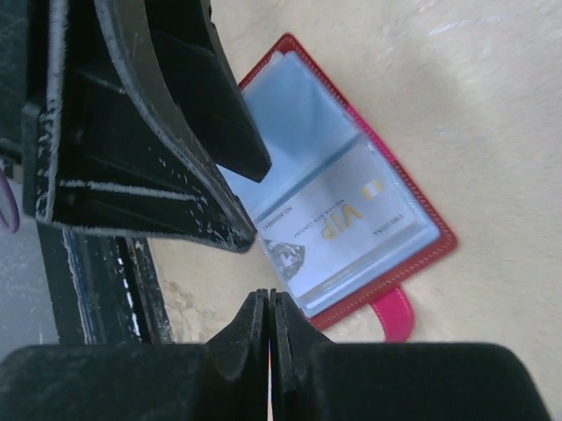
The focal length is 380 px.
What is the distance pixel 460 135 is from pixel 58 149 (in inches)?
7.39

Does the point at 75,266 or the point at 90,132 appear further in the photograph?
the point at 75,266

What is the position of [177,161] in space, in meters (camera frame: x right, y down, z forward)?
(-0.038, -0.018, 0.139)

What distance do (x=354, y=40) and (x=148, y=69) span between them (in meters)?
0.164

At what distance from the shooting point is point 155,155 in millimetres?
137

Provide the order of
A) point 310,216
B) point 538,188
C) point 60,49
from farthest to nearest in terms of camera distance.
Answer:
point 310,216
point 538,188
point 60,49

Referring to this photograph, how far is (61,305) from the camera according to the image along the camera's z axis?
0.367 meters

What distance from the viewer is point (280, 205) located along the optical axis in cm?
24.3

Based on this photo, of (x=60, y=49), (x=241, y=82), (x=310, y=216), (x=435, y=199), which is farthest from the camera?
(x=241, y=82)

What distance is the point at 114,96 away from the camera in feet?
0.398

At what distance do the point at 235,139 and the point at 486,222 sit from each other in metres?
0.135

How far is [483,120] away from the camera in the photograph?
0.652 feet

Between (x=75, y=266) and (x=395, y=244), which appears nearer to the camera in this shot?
(x=395, y=244)

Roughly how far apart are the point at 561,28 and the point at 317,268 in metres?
0.172

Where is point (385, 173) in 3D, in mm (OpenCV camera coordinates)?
(57, -20, 211)

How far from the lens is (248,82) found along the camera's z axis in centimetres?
27.2

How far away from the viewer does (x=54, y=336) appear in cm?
37.3

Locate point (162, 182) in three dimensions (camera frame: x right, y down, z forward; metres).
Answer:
(-0.046, -0.011, 0.145)

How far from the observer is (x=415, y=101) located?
0.216 metres

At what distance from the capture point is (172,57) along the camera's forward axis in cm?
16.8

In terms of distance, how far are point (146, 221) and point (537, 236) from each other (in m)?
0.183

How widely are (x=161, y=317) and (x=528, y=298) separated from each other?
257 millimetres

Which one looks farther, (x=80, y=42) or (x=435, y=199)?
(x=435, y=199)
